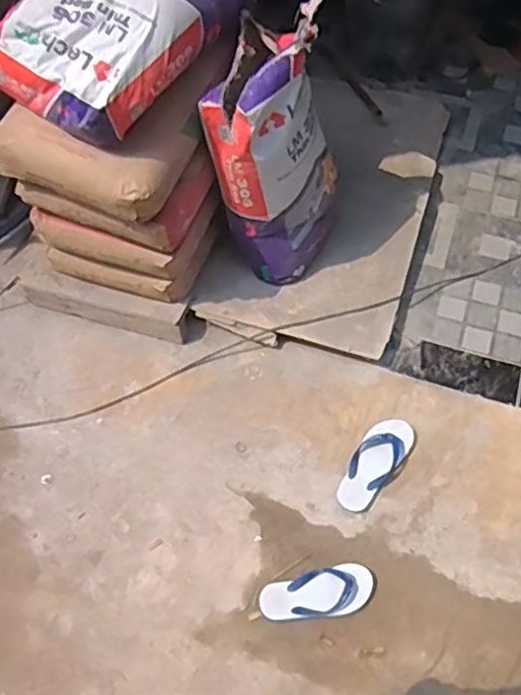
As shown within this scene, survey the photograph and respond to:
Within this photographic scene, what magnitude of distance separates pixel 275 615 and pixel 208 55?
125.0cm

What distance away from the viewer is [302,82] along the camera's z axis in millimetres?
1460

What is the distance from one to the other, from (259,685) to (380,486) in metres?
0.532

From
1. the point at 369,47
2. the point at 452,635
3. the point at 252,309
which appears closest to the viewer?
the point at 452,635

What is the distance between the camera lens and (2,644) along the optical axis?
4.818 ft

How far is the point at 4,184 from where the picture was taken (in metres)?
2.081

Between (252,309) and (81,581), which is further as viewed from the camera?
(252,309)

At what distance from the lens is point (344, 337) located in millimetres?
1721

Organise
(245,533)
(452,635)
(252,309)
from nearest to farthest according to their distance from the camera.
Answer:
(452,635) < (245,533) < (252,309)

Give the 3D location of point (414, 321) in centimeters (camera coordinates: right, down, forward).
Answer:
(43.0, -7.0, 179.7)

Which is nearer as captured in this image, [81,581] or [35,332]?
[81,581]

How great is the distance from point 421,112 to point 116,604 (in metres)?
1.797

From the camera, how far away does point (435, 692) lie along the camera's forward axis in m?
1.355

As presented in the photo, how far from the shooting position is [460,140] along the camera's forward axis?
229.9 centimetres

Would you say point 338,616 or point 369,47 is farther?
point 369,47

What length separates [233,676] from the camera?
1396 millimetres

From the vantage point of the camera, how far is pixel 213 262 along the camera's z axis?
1809 millimetres

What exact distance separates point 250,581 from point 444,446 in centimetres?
58.7

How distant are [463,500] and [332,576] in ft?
1.237

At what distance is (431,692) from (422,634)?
0.119 metres

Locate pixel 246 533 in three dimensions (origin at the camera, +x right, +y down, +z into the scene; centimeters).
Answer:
(-3.4, 45.6, 158.0)

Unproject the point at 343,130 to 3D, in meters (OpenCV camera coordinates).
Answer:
(0.279, -0.720, 2.179)

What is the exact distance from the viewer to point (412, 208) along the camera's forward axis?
1988mm
